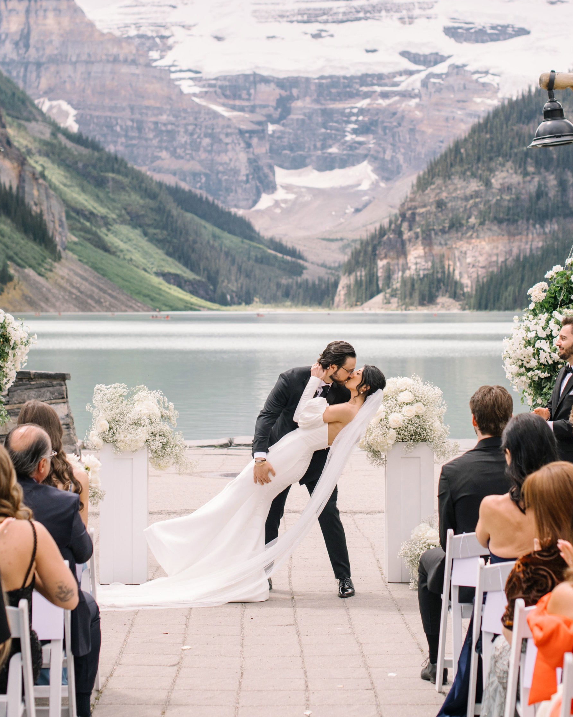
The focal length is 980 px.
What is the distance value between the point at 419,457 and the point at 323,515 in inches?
38.9

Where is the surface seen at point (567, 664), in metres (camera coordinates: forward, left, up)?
(2.64, -0.76, -0.83)

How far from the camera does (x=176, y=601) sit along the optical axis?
6.64 metres

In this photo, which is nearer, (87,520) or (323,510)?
(87,520)

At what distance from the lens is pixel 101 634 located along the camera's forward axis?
5990 millimetres

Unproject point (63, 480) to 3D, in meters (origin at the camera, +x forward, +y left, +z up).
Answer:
(4.60, 1.04, -0.57)

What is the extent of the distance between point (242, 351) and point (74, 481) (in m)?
55.1

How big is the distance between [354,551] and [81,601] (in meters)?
4.31

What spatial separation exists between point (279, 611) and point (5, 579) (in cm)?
326

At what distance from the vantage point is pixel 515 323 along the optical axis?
921 centimetres

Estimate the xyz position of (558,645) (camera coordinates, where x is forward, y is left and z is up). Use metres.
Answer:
(2.87, -0.80, -0.84)

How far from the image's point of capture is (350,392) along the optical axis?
7.07 meters

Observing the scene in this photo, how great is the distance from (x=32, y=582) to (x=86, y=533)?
0.62 meters

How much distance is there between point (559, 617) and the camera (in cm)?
291

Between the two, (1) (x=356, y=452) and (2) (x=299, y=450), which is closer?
(2) (x=299, y=450)

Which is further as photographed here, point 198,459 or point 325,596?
point 198,459

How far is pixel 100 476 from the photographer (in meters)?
7.54

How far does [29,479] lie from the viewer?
162 inches

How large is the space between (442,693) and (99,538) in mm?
3753

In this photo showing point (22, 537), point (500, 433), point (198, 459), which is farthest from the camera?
point (198, 459)

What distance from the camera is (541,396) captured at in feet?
29.4

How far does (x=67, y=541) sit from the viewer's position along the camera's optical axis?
418cm

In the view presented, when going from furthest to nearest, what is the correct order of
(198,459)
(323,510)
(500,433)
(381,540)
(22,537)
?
(198,459) > (381,540) > (323,510) > (500,433) > (22,537)
